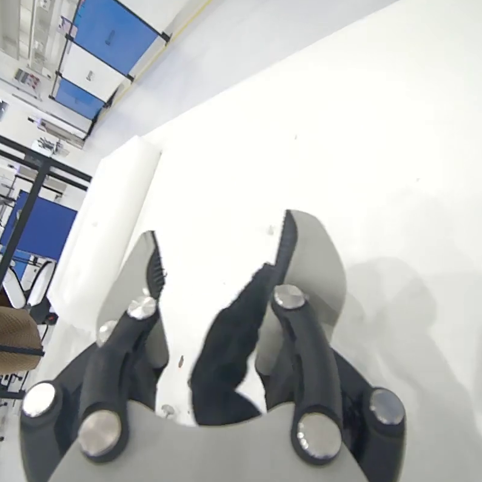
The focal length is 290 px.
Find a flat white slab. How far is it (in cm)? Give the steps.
Pixel: (116, 218)
Edge pixels: (67, 323), (140, 137)
Apparent size = √((140 − 67)² + (323 − 137)²) = 200 px
Physical size ≈ 29.3 cm
Distance = focal length × physical size ÷ apparent size = 290 × 29.3 ÷ 200 = 42.5 cm
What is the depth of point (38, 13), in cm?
427.9
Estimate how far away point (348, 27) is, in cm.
22.7
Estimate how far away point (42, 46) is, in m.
4.616
